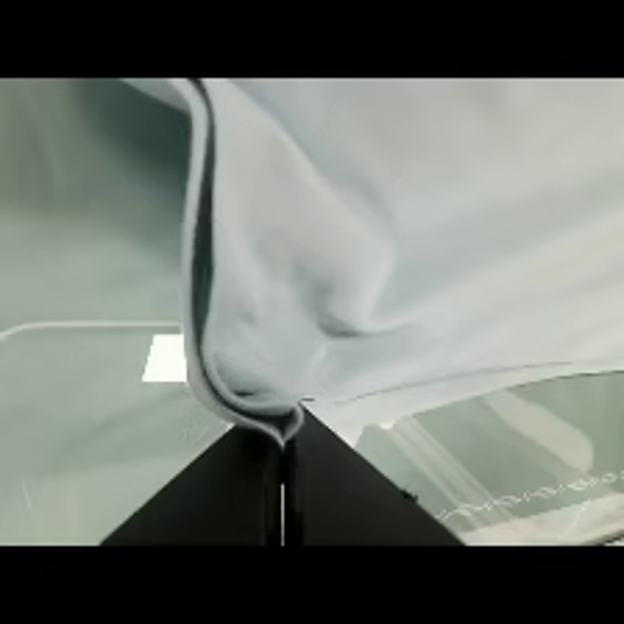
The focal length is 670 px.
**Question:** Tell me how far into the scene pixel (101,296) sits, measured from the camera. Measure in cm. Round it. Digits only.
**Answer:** 19

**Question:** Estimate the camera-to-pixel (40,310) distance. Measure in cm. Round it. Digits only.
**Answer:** 18

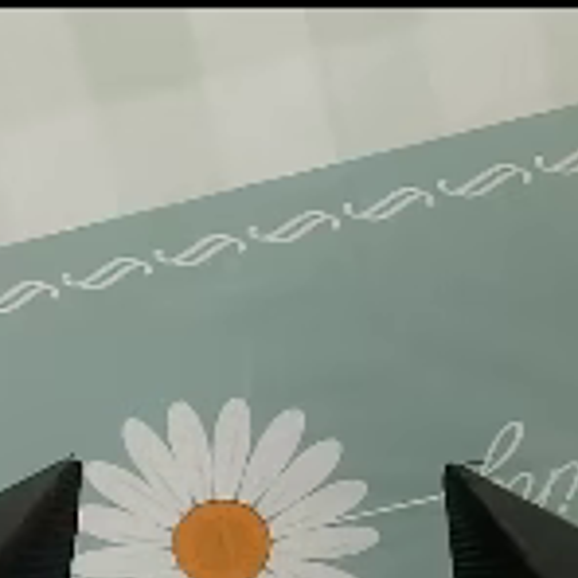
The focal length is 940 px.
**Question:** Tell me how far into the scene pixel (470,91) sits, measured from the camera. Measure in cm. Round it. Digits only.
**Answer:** 34

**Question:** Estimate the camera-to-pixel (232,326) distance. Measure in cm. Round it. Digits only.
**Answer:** 35

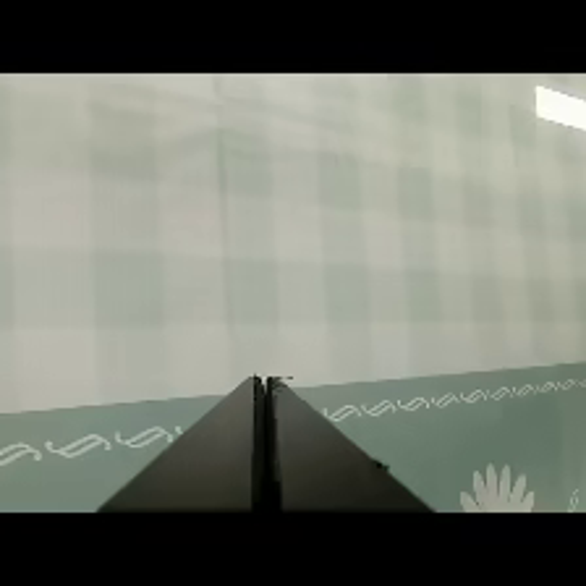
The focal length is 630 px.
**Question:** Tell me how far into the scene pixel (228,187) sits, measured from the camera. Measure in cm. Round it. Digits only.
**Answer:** 38

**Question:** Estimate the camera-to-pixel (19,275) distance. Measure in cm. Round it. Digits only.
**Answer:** 30

